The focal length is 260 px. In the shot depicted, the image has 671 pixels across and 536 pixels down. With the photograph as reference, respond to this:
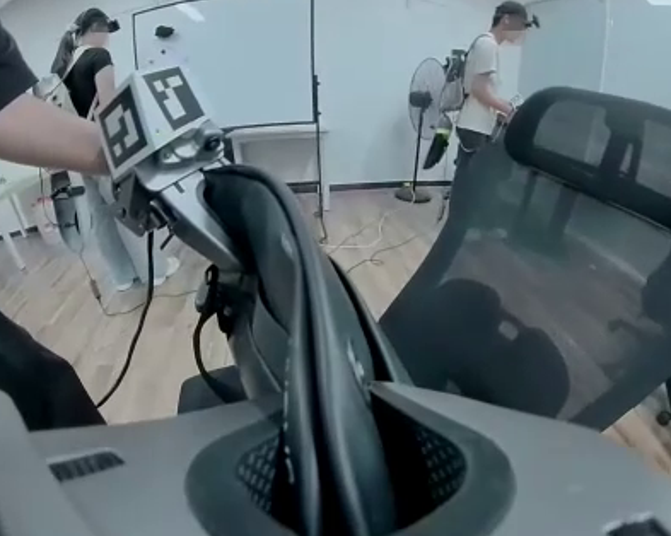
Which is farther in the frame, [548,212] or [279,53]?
[279,53]

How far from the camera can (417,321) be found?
0.544 metres

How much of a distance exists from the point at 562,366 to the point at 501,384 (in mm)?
107

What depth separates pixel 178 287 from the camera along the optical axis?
1.553 meters

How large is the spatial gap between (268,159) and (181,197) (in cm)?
252.3

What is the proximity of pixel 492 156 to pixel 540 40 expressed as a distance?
10.199 ft

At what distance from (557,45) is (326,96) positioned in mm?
2496

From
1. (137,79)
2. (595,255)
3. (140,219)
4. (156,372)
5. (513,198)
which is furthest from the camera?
(156,372)

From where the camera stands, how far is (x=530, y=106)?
336 mm

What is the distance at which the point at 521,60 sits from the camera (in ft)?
6.540

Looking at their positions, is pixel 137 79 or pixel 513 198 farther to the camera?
pixel 513 198

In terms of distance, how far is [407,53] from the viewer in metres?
2.097

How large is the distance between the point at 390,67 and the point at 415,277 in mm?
2656

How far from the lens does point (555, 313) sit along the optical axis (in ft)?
1.045

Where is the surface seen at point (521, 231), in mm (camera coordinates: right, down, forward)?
(331, -62, 391)

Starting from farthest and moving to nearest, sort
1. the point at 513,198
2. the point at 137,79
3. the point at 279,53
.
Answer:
1. the point at 279,53
2. the point at 513,198
3. the point at 137,79

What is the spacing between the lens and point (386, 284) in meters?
1.508

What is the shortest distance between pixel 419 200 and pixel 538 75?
2.000m

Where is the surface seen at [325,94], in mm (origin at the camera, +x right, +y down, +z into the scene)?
(-125, -1736, 2267)

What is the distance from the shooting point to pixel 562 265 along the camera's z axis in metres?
0.322

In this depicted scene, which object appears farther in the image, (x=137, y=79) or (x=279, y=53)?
(x=279, y=53)

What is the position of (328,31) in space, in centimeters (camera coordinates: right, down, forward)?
(-10.5, -227.9, 192.6)

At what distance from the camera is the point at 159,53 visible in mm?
1185
